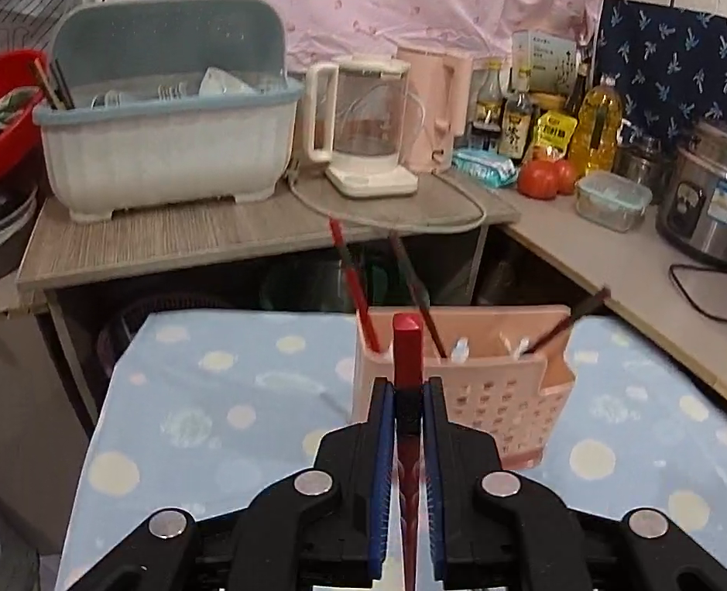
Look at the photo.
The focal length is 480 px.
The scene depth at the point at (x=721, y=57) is 31.4 in.
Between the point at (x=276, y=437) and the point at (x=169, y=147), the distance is 16.6 in.
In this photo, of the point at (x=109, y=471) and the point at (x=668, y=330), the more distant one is the point at (x=668, y=330).
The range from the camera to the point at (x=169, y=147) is 23.8 in.
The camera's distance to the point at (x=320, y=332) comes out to 22.8 in.
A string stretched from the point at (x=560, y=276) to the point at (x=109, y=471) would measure 27.5 in.
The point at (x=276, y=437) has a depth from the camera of 17.1 in.
